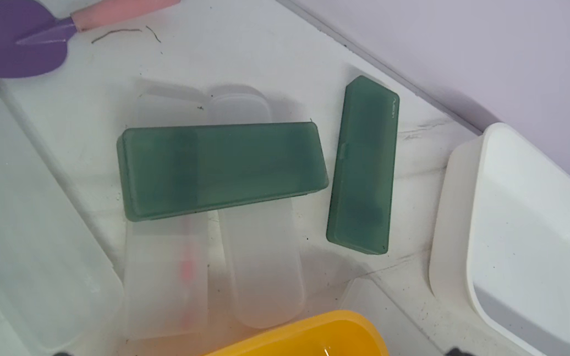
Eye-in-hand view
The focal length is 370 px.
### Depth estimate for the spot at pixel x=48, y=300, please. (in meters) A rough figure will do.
0.28m

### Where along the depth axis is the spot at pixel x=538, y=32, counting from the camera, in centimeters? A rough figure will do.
45cm

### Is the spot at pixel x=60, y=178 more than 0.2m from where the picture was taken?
Yes

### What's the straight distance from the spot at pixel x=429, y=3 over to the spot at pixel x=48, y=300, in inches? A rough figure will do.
19in

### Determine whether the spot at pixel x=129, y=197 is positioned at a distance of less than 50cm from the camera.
Yes

